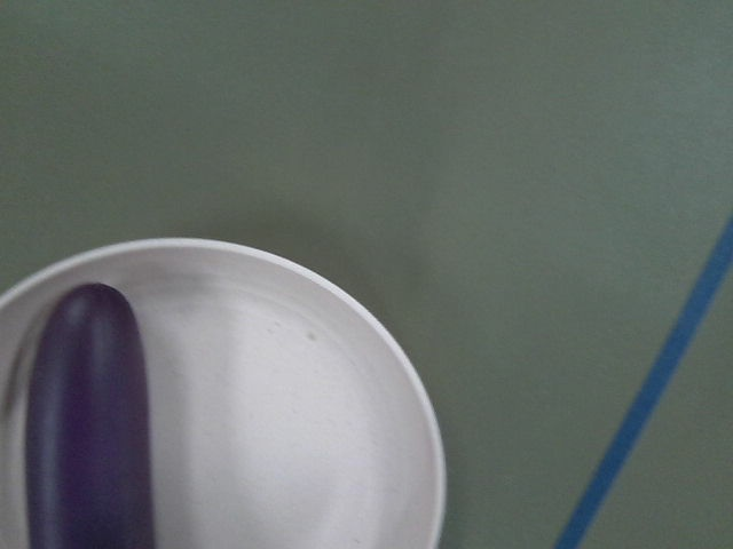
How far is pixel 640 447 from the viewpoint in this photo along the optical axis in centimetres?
22.6

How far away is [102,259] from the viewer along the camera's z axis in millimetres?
182

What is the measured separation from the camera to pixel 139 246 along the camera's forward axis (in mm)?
180

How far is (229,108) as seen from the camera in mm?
212

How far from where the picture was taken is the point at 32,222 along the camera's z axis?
0.213 meters

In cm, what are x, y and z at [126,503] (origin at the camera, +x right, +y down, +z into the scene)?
(-8.4, 8.0, 18.6)

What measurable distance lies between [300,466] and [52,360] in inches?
3.99

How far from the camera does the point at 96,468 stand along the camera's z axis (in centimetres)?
18.0

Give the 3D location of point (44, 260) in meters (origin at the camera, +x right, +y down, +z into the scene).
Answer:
(-0.130, -0.007, 0.213)

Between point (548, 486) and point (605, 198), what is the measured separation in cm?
12.4

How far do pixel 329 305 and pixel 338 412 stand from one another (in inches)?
1.84

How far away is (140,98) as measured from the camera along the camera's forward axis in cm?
21.1

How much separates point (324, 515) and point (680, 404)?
15.7 centimetres

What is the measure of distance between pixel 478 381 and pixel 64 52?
0.212 metres

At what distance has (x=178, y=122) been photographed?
0.212 metres

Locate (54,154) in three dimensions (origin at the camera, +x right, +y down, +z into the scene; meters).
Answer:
(-0.124, -0.049, 0.211)

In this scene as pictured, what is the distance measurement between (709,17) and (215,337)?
9.32 inches

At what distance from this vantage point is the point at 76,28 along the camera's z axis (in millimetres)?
208

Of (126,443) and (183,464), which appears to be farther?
(183,464)

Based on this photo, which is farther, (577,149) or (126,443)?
(577,149)

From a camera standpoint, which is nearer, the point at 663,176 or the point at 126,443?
the point at 126,443
